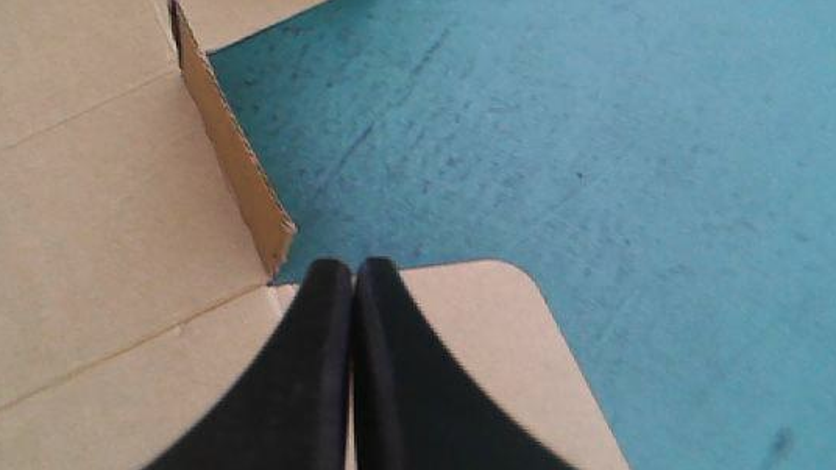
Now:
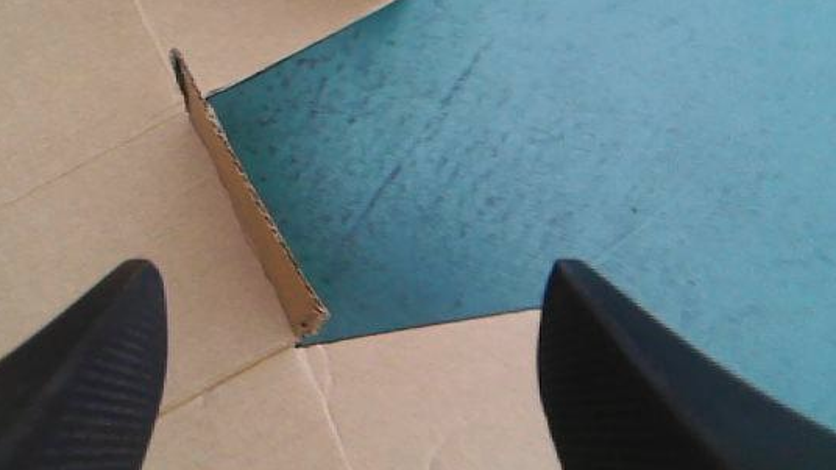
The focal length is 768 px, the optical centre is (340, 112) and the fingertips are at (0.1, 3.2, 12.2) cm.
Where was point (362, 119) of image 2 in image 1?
[339, 84]
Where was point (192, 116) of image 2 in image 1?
[184, 68]
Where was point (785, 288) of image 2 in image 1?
[711, 250]
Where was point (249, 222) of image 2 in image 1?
[232, 166]
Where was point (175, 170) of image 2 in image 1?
[165, 122]
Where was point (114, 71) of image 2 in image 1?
[115, 29]
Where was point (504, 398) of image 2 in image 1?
[453, 339]
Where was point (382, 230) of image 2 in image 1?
[352, 184]
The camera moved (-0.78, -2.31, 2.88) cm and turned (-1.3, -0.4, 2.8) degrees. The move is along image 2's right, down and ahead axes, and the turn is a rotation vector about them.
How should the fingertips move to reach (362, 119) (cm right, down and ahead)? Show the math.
Match in image 1: (339, 84)
Lens distortion: small
Without the rotation = (339, 84) rotated by (1.3, 0.4, -2.8) degrees = (343, 66)
Shift in y = 66 − 119 = -53 px
Pixels from centre = 66 − 112 = -46 px
Depth = (focal length × move down − pixels from centre × move ahead) / shift = (768 × (-2.31) − (-46) × 2.88) / (-53) = (-1774.08 − (-132.48)) / (-53) = -1641.6 / (-53) = 31.0 cm
Right of the camera = (x − centre x) × depth / focal length = (362 − 340) × 31.0 / 768 = 0.9 cm
Down from the camera = (y − centre y) × depth / focal length = (119 − 112) × 31.0 / 768 = 0.3 cm
Offset = (right, down, depth) − fingertips = (0.9, 0.3, 31.0) − (0.1, 3.2, 12.2) = (0.8, -2.9, 18.8) cm
Between the fingers? no
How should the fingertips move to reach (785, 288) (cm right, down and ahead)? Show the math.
Match in image 1: (711, 250)
Lens distortion: small
Without the rotation = (711, 250) rotated by (1.3, 0.4, -2.8) degrees = (722, 214)
Shift in y = 214 − 288 = -74 px
Pixels from centre = 214 − 112 = 102 px
Depth = (focal length × move down − pixels from centre × move ahead) / shift = (768 × (-2.31) − 102 × 2.88) / (-74) = (-1774.08 − 293.76) / (-74) = -2067.84 / (-74) = 27.9 cm
Right of the camera ≈ 16.0 cm
Down from the camera ≈ 6.3 cm
Offset = (right, down, depth) − fingertips = (16.0, 6.3, 27.9) − (0.1, 3.2, 12.2) = (15.9, 3.1, 15.7) cm
Between the fingers? no
